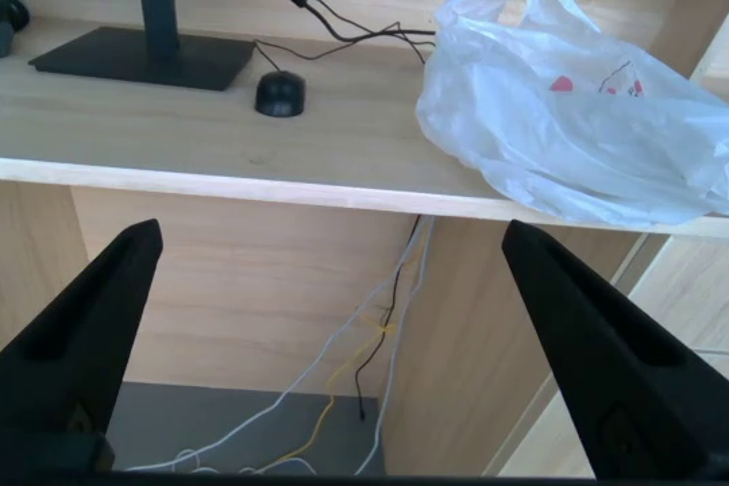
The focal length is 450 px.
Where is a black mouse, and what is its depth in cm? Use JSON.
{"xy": [281, 92], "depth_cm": 44.3}
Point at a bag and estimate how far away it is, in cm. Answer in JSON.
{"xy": [596, 137], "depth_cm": 27.5}
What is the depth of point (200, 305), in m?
1.04
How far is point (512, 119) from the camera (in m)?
0.31
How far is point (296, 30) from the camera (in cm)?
68.8
